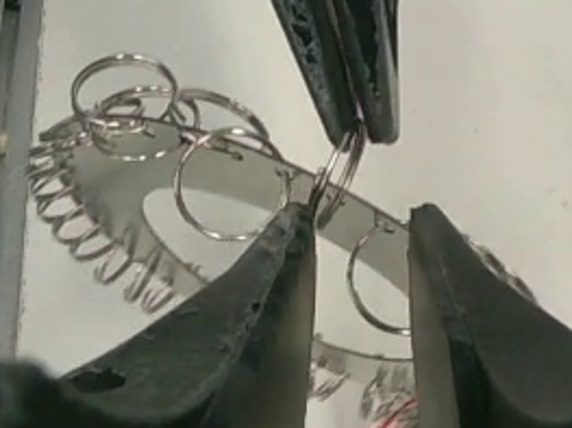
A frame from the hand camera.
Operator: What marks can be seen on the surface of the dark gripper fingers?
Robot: Scuffs and worn patches
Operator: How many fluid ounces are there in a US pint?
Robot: There are 16 US fluid ounces in a US pint.
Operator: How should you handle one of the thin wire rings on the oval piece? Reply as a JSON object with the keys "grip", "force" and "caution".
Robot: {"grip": "pinch the wire between the fingertips", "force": "gentle but firm", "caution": "avoid bending the ring or tangling it with its neighbours"}
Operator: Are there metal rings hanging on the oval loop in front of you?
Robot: Yes, there are.
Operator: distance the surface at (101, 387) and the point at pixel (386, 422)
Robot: Approximately 0.295 meters
